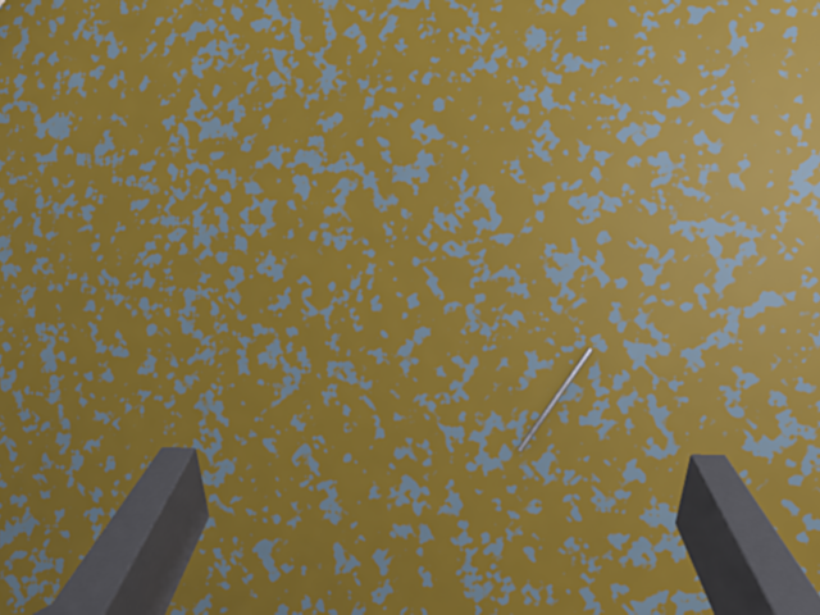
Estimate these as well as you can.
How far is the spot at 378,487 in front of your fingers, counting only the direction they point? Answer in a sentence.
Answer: In the gripper's forward direction, the gap from the tips to the spot at 378,487 measures 8.5 inches.
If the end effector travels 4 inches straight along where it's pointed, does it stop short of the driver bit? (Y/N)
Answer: Y
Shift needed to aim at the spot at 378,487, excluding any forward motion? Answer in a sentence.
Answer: In the plane perpendicular to the gripper's axis, the tool must move to align with the spot at 378,487 by 1.7 inches left and 7.7 inches down.
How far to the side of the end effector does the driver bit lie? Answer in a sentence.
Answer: In the left-right direction, the driver bit is displaced from the claw by 2.7 inches right.
